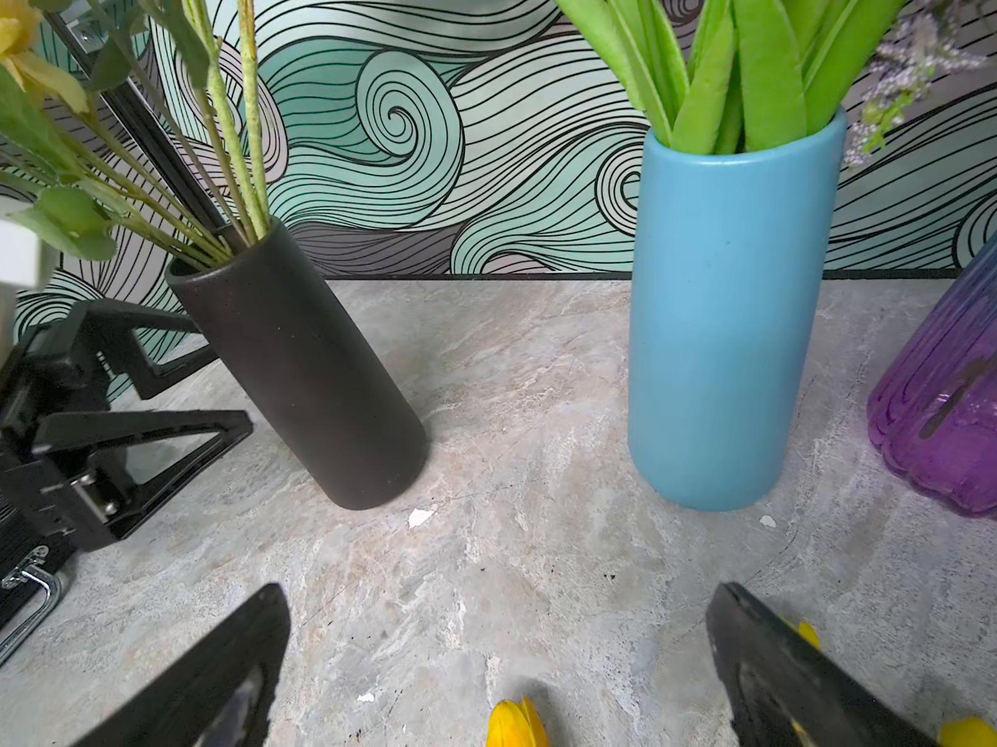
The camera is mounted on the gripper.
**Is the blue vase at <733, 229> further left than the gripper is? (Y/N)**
N

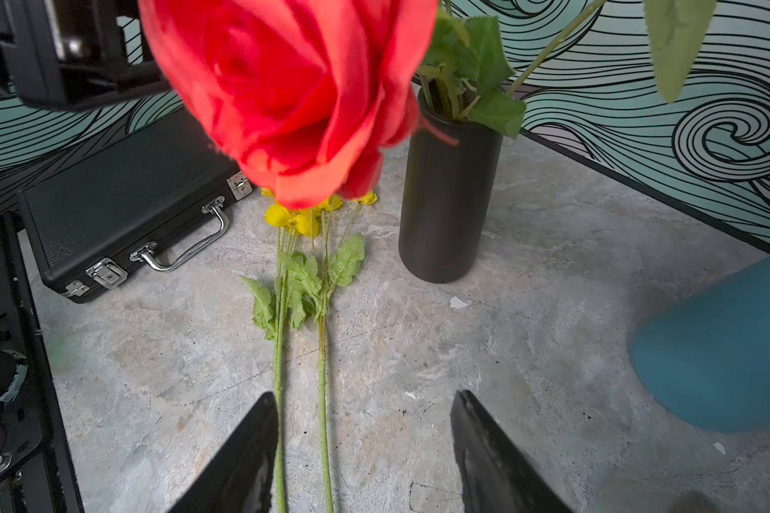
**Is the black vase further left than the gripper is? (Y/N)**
N

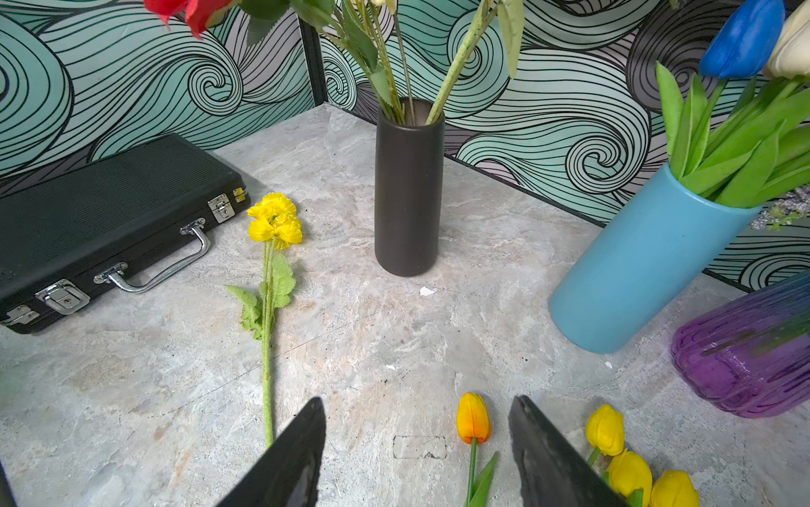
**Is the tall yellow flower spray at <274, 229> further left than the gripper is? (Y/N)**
Y

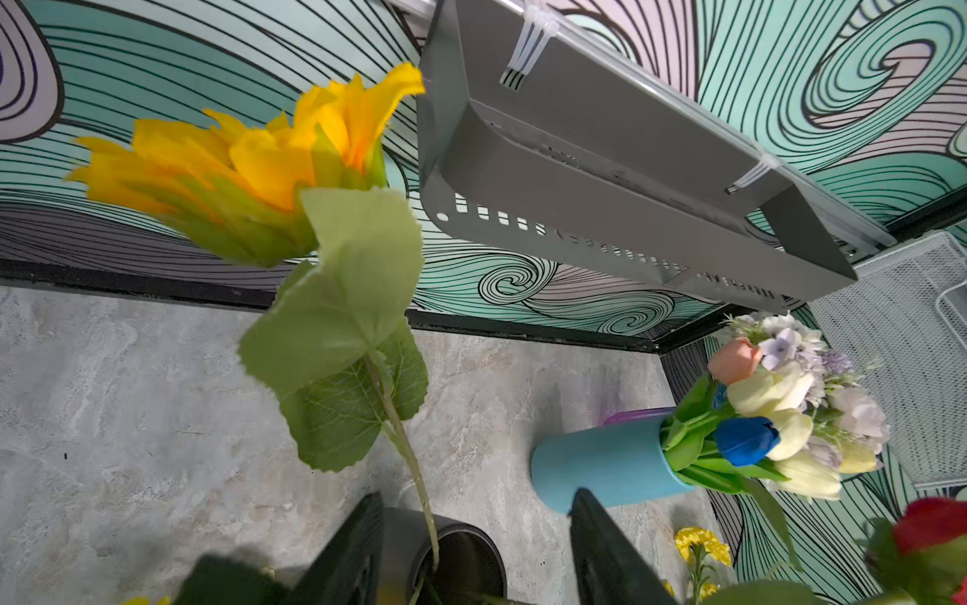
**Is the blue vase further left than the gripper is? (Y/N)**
N

